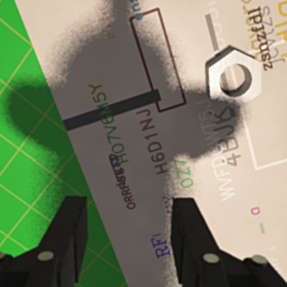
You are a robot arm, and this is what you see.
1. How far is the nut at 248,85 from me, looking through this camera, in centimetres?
22.2 cm.
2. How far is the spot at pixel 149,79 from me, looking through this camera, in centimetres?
23.3 cm.
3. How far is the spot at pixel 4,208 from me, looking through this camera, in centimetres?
25.8 cm.
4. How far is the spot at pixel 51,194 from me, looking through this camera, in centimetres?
25.5 cm.
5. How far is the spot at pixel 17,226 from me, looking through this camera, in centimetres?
26.2 cm.
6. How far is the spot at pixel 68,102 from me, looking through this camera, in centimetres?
23.7 cm.
